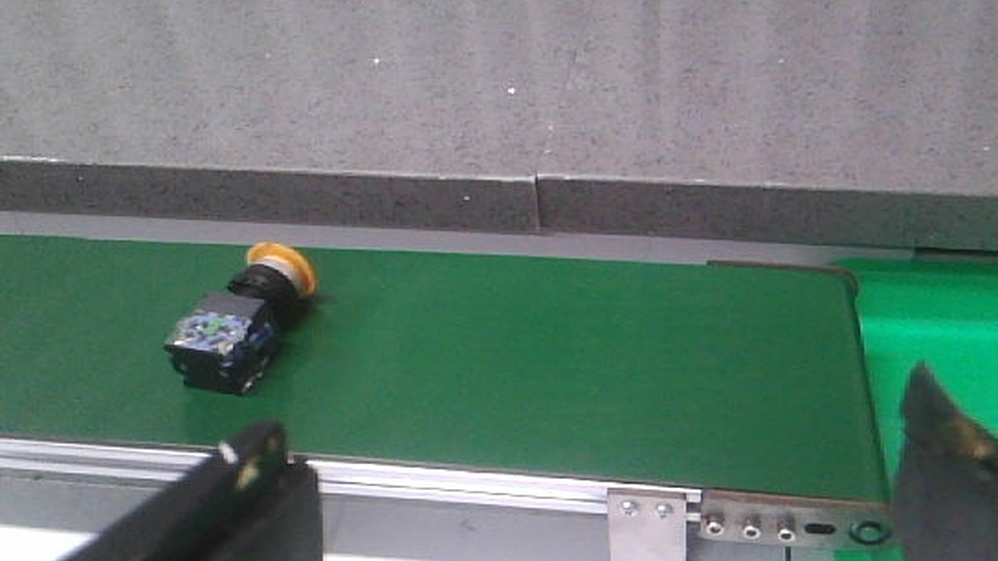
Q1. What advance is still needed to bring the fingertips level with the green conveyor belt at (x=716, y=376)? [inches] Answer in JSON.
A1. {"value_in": 10.9}

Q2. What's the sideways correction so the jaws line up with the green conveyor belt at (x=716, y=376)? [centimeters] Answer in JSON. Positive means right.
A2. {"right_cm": 5.9}

